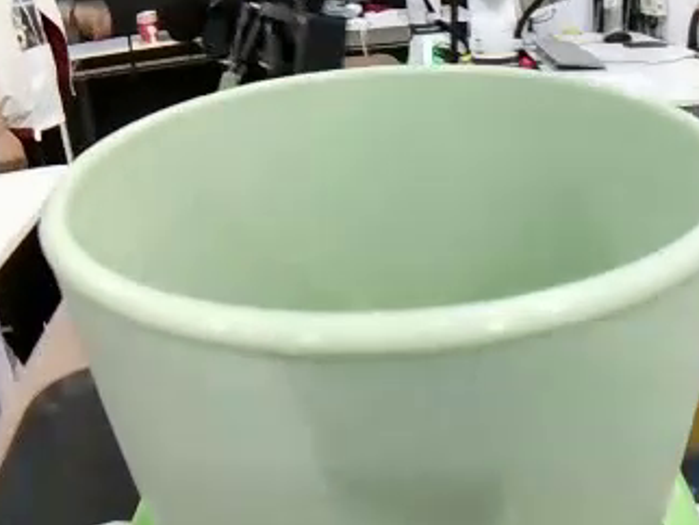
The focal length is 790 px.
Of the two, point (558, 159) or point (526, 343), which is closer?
point (526, 343)

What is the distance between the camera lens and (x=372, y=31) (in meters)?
3.400

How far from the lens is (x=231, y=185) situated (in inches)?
4.83

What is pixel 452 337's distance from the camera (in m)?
0.061

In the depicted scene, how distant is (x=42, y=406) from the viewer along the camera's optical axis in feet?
1.909

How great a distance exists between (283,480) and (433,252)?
72 mm

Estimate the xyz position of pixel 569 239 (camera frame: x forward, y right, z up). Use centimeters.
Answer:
(12.3, 3.5, 0.4)

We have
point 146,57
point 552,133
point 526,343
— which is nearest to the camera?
point 526,343

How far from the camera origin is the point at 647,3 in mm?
4362

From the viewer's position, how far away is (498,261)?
13.3 centimetres

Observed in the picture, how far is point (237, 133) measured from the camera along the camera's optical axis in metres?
0.121

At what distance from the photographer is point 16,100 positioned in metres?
1.864

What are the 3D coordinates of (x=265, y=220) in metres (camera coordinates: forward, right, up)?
(0.128, -0.014, 0.007)

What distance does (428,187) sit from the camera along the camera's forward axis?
0.433 ft

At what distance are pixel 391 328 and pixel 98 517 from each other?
1.515 ft

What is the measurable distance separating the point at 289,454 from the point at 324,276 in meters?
0.069

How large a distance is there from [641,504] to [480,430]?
0.032m

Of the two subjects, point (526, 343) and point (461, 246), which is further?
point (461, 246)

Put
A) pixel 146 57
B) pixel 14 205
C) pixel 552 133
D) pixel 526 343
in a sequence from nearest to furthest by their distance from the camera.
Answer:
pixel 526 343 < pixel 552 133 < pixel 14 205 < pixel 146 57

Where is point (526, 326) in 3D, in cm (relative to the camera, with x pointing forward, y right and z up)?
(6.1, 1.4, -0.5)

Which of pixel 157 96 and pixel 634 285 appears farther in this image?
pixel 157 96
